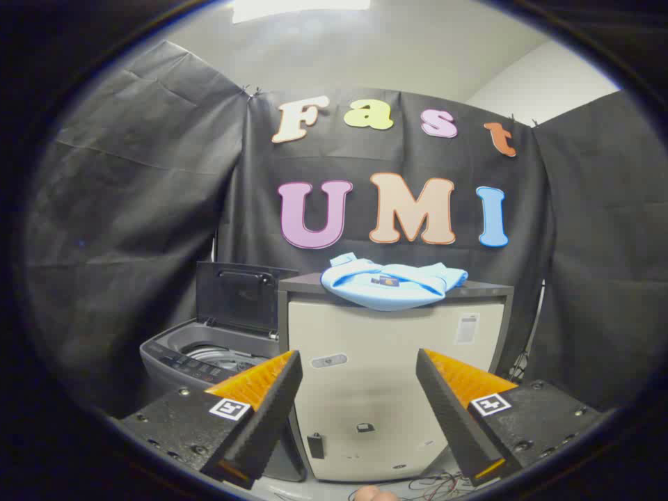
Prompt: What's the front-to-back distance from the spot at pixel [248, 390] to the spot at pixel [274, 107], relative to the camera? Answer in a sentence.
Response: From the viewpoint, the spot at pixel [274, 107] is farther than the spot at pixel [248, 390] by approximately 84.8 centimetres.

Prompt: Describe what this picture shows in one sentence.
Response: A two-jawed gripper faces a cream-fronted cabinet with a folded light blue cloth on top, beside an open-lidded dark washing machine, with colourful letters reading "Fast UMI" on a black backdrop behind.

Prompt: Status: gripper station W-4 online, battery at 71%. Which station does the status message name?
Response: The status message names station W-4.

Prompt: Give me the depth of the spot at pixel [444, 185]. Answer in a sentence.
Response: From the lens, the spot at pixel [444, 185] is about 79.9 centimetres away.

Prompt: Camera-to-spot at pixel [280, 257] range? Answer in a sentence.
Response: Relative to the camera, the spot at pixel [280, 257] sits at a depth of 93.1 centimetres.

Prompt: What's the distance from my viewpoint to the tall cream cabinet at [392, 390]? Answer in a sentence.
Response: From the lens, the tall cream cabinet at [392, 390] is about 29.2 centimetres away.

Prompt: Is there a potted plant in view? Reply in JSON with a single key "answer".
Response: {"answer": "no"}

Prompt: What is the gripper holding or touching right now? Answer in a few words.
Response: Nothing, the jaws are empty.

